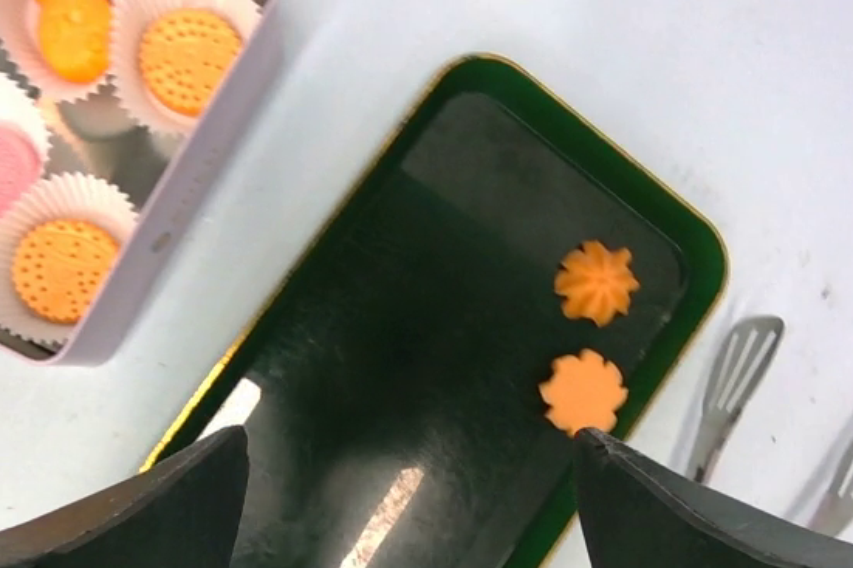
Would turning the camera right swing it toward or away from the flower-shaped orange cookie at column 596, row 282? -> toward
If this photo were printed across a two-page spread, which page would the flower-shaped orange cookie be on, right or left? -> right
